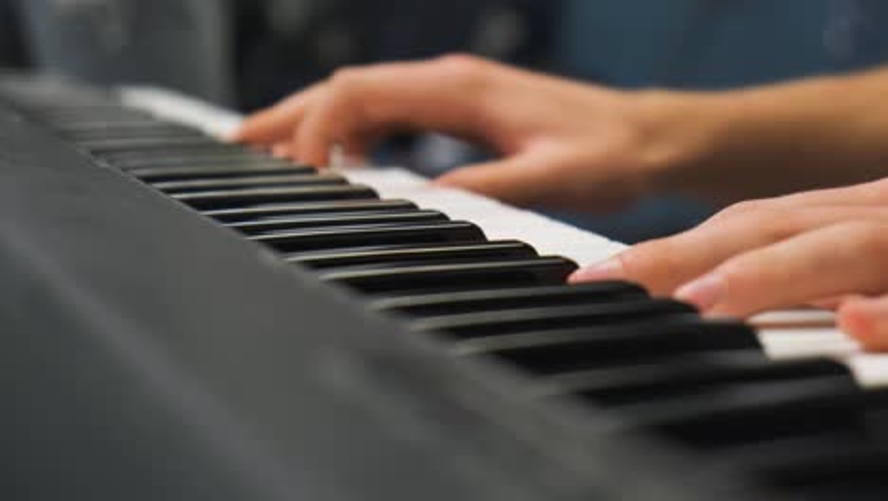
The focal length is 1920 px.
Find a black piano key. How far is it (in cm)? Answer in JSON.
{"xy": [684, 376], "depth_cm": 53.0}
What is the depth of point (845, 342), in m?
0.586
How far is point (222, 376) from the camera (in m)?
0.472
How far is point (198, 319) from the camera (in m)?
0.498
